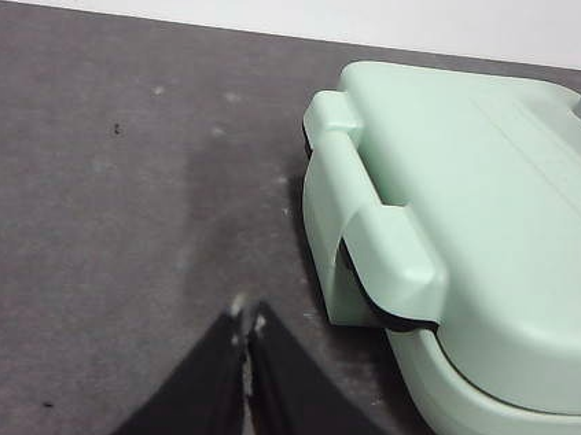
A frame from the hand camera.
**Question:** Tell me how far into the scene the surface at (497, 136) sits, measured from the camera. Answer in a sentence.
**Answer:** It's about 331 millimetres away.

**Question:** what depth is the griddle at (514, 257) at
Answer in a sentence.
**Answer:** It's 240 millimetres away.

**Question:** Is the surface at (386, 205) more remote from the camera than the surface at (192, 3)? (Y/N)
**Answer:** N

